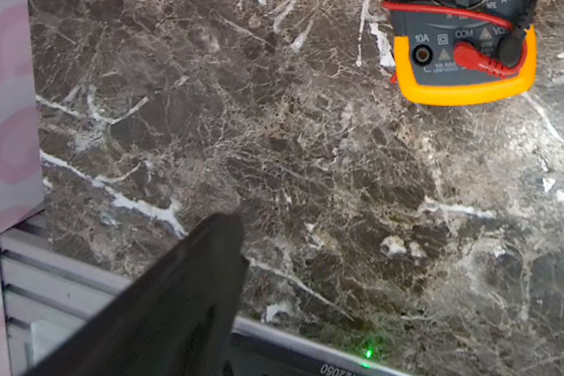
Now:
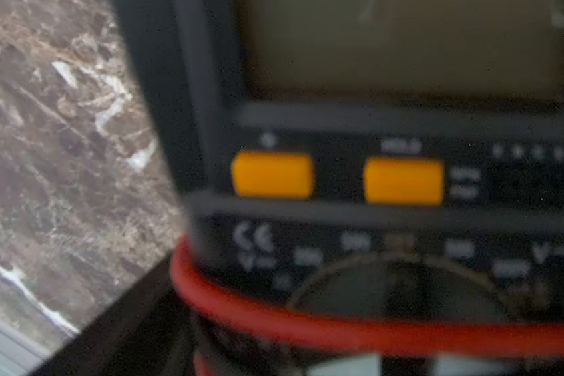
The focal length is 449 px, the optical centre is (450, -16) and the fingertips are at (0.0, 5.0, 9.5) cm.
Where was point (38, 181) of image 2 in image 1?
[218, 95]
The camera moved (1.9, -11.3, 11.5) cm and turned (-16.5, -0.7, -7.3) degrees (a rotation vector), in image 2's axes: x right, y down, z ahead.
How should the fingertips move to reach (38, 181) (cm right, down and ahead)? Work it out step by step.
Same point in image 1: (218, 95)
Lens distortion: small
Corrected for the turn = (218, 95) rotated by (16.5, 0.7, 7.3) degrees = (226, -65)
Parallax in y = -65 - 181 = -246 px
Pixels from centre = -65 - (-16) = -49 px
Depth = (focal length * move down - pixels from centre * move ahead) / parallax = (449 * (-11.3) - (-49) * 11.5) / (-246) = (-5073.7 - (-563.5)) / (-246) = -4510.2 / (-246) = 18.3 cm
Right of the camera ~ -16.8 cm
Down from the camera ~ 7.5 cm
From the fingertips = (right, down, depth) - fingertips = (-16.8, 7.5, 18.3) - (0.0, 5.0, 9.5) = (-16.8, 2.5, 8.8) cm
Between the fingers? no
